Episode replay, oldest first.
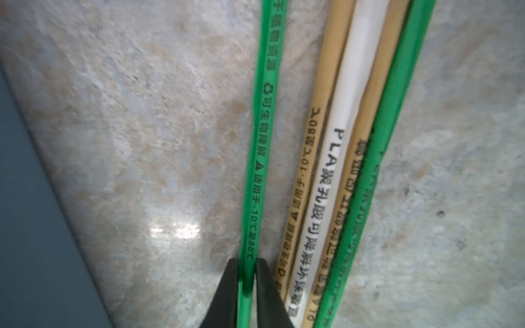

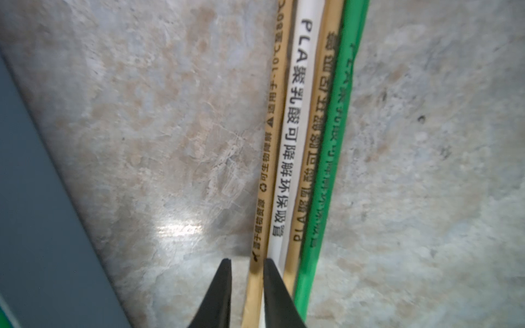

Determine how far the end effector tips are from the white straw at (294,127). 2.7 in
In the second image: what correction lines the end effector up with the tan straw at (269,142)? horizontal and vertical Right: 0.2 in, up: 2.3 in
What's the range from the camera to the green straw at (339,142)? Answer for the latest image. 3.4 in
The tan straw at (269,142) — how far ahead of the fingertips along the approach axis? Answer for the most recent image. 0.7 in
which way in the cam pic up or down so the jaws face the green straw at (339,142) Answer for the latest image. Up
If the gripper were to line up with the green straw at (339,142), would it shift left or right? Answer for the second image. Right
